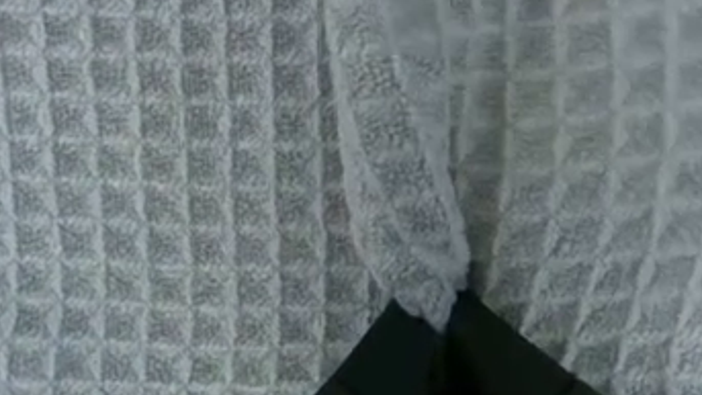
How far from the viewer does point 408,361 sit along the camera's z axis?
7.6 cm

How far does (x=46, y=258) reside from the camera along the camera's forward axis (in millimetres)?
99

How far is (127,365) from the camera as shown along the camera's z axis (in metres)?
0.100

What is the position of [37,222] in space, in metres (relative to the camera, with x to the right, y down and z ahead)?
(-0.046, 0.004, 0.098)

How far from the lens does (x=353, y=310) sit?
0.104m

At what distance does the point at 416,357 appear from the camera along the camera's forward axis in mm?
78

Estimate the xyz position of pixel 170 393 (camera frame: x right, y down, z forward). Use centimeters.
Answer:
(-2.8, 3.0, 10.1)

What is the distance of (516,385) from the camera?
0.069 m

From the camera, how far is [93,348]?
0.327 feet

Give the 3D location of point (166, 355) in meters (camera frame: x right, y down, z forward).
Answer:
(-0.028, 0.024, 0.101)

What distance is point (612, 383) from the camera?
9.8 centimetres

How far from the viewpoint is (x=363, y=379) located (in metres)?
0.071
